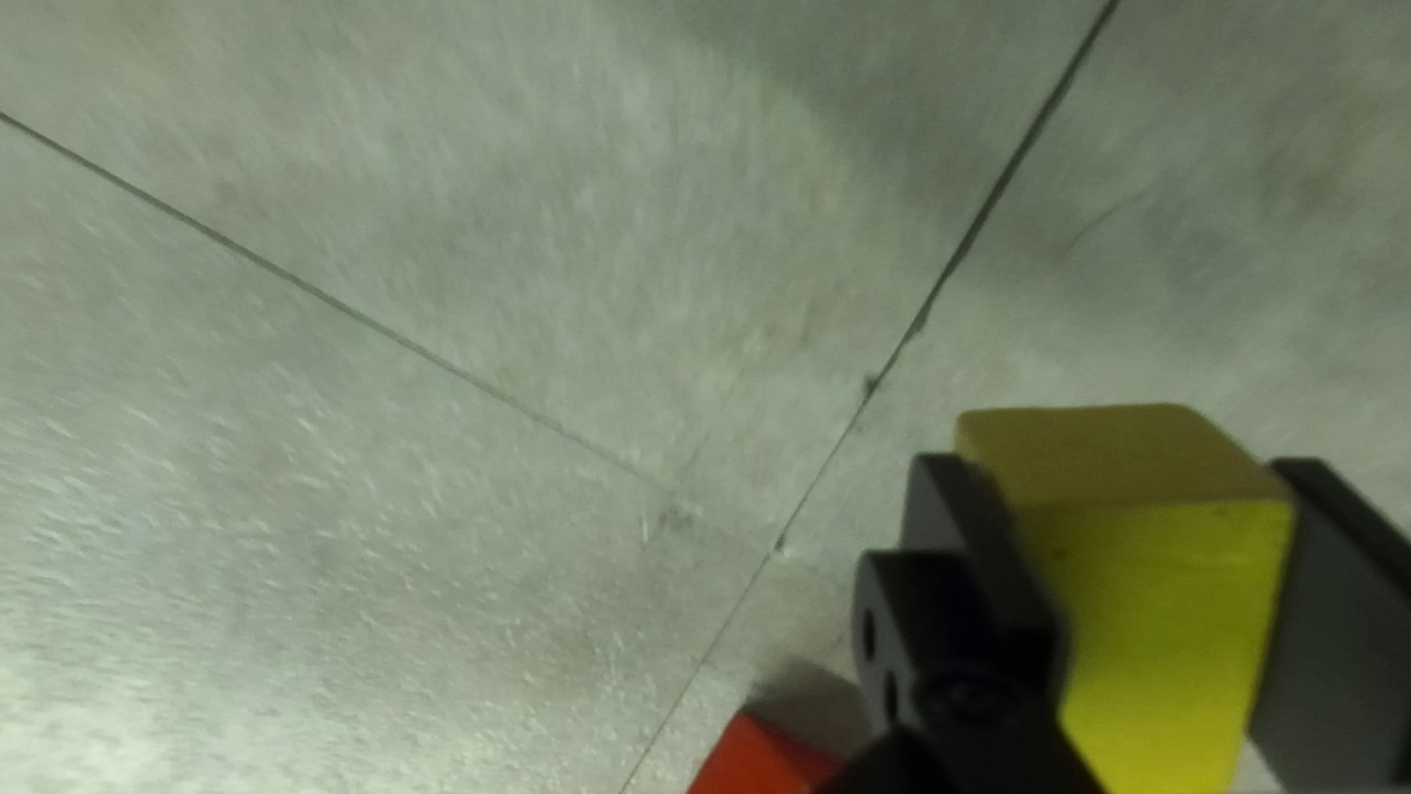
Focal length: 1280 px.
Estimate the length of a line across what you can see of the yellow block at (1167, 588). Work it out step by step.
Physical span ≈ 4.9 cm
Endpoints: (1097, 407), (1236, 764)
Span in pixels = √((1236 − 1097)² + (764 − 407)²) = 383 px
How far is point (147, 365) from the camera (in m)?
0.25
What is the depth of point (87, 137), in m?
0.24
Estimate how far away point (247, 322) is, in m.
0.25
